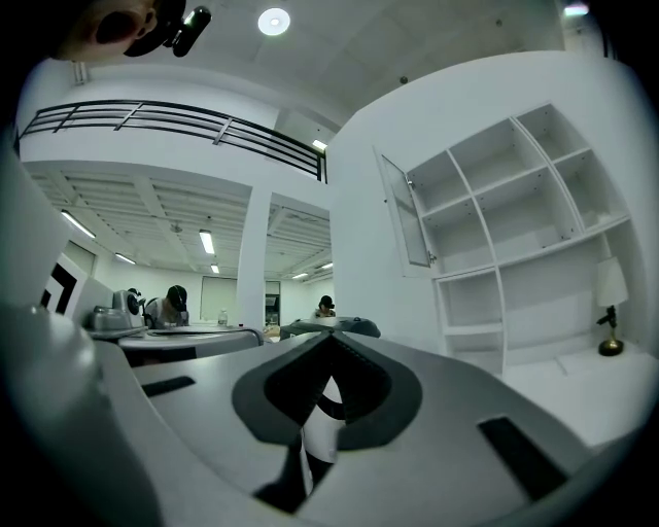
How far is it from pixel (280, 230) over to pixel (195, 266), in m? 4.01 m.
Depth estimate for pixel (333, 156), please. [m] 2.10 m.
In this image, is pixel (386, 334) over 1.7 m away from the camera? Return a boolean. False
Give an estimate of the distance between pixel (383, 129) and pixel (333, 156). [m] 0.96 m.
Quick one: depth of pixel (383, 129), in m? 1.33 m.
